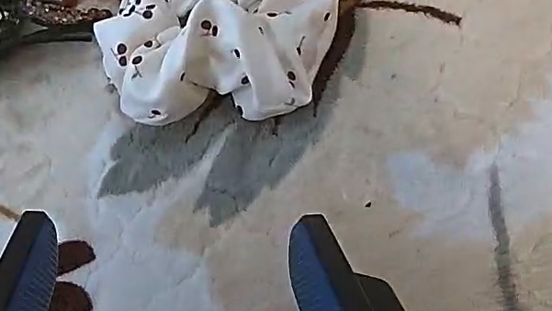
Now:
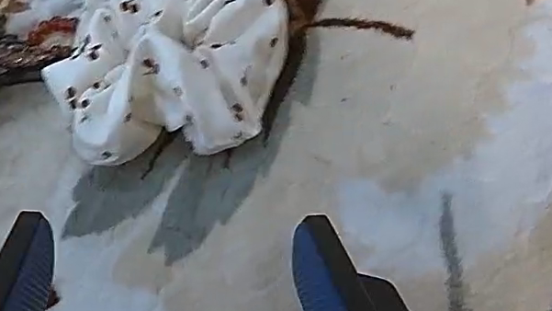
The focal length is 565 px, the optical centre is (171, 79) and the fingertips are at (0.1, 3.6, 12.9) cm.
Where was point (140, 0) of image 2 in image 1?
out of view
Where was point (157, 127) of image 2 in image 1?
[206, 90]
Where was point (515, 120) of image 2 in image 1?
out of view
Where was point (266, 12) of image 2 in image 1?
out of view
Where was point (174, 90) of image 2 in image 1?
[232, 53]
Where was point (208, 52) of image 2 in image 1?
[265, 20]
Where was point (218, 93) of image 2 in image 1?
[275, 59]
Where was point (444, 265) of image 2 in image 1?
[492, 233]
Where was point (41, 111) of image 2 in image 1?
[77, 72]
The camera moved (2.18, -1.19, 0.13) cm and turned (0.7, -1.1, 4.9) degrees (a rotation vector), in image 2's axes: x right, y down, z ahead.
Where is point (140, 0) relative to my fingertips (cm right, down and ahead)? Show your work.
Match in image 1: out of view, so can't triangulate
Depth: about 22.1 cm
Right of the camera = (x - centre x) * depth / focal length = (140 - 171) * 22.1 / 565 = -1.2 cm
Down from the camera = (y - centre y) * depth / focal length = (0 - 79) * 22.1 / 565 = -3.1 cm
Offset = (right, down, depth) - fingertips = (-1.2, -3.1, 22.1) - (0.1, 3.6, 12.9) = (-1.3, -6.7, 9.2) cm
Between the fingers? no
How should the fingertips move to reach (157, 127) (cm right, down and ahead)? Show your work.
Match in image 1: (206, 90)
Lens distortion: small
Without the rotation = (206, 90) rotated by (-0.7, 1.1, -4.9) degrees = (218, 93)
Parallax in x = 218 - 157 = 61 px
Pixels from centre = 218 - 171 = 47 px
Depth = (focal length * move right - pixels from centre * move ahead) / parallax = (565 * 2.18 - 47 * 0.13) / 61 = (1231.7 - 6.11) / 61 = 1225.59 / 61 = 20.1 cm
Right of the camera = (x - centre x) * depth / focal length = (157 - 171) * 20.1 / 565 = -0.5 cm
Down from the camera = (y - centre y) * depth / focal length = (127 - 79) * 20.1 / 565 = 1.7 cm
Offset = (right, down, depth) - fingertips = (-0.5, 1.7, 20.1) - (0.1, 3.6, 12.9) = (-0.6, -1.9, 7.2) cm
Between the fingers? no
